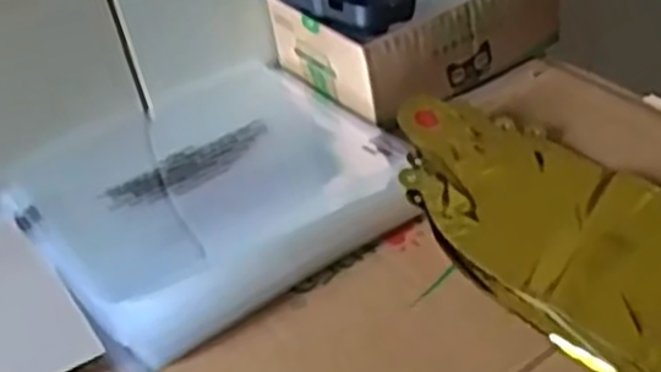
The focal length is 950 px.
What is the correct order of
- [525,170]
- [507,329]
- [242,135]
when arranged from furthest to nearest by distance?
[242,135] → [525,170] → [507,329]

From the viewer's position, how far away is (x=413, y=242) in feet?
1.932

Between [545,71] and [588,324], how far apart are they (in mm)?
275

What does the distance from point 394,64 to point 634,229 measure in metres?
0.203

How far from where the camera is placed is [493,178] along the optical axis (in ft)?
1.980

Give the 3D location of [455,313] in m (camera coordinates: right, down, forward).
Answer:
(0.071, 0.072, 0.533)

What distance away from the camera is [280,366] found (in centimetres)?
52.8

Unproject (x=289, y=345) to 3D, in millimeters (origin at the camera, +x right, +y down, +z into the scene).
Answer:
(-23, 90, 540)

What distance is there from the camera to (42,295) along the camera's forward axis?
1.913 ft

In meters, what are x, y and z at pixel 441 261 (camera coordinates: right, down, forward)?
(0.067, 0.045, 0.568)

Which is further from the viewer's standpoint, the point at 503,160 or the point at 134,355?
the point at 503,160

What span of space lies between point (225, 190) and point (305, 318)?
13.4 centimetres

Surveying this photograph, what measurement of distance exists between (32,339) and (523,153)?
12.67 inches

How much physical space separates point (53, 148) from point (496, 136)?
316 mm

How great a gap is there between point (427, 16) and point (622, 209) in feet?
0.673

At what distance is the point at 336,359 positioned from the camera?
0.524 meters

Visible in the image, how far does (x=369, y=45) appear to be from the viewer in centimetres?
65.6

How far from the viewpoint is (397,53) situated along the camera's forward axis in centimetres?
66.3

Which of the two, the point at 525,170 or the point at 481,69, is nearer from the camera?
the point at 525,170

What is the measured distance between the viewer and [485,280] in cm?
54.6

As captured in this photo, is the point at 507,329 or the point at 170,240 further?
the point at 170,240

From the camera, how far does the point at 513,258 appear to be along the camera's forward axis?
1.816 ft

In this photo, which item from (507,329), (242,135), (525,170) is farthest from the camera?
(242,135)
